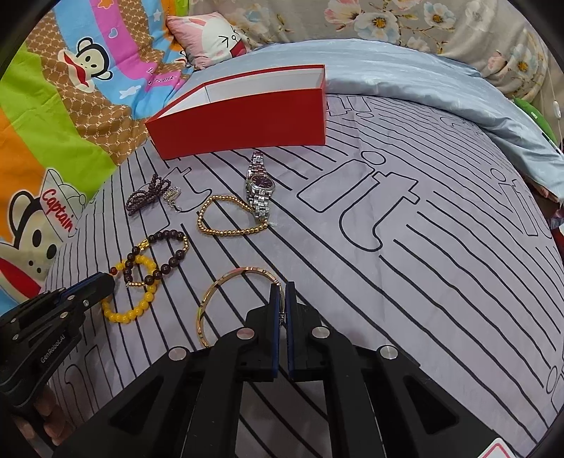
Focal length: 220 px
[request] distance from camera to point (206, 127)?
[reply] 8.6 in
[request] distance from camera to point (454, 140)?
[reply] 8.2 in
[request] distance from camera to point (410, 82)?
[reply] 11.2 in
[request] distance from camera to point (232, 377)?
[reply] 2.2 in
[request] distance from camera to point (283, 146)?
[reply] 9.0 in
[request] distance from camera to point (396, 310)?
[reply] 4.4 in
